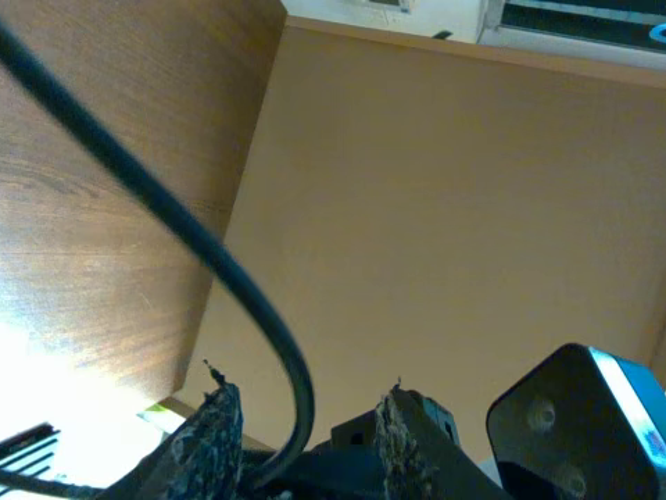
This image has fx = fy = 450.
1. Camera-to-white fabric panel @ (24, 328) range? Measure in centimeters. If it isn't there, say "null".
null
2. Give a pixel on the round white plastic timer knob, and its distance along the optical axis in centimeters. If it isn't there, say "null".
null
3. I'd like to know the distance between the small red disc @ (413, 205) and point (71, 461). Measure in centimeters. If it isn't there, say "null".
null
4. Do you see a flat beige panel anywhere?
Yes.
